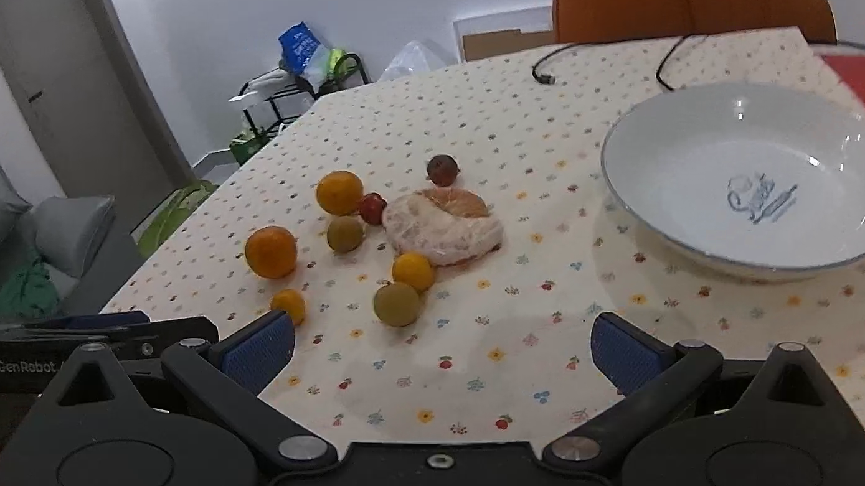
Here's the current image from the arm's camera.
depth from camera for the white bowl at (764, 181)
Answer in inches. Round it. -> 10 in
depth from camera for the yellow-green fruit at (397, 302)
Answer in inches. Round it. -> 10 in
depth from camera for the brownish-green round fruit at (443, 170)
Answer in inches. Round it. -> 14 in
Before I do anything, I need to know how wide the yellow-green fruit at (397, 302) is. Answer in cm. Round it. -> 3 cm
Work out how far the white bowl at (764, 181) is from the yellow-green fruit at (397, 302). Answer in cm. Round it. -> 25 cm
